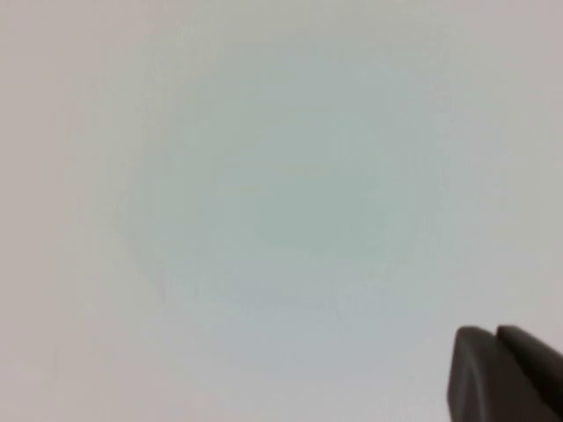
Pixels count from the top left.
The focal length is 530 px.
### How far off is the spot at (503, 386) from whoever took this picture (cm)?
8.9 cm

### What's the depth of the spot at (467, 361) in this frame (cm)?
10.5 cm

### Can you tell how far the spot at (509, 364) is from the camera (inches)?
3.8 in

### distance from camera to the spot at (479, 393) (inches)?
3.7 in

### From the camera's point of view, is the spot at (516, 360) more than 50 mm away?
yes

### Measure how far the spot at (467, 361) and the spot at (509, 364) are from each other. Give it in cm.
1.1 cm

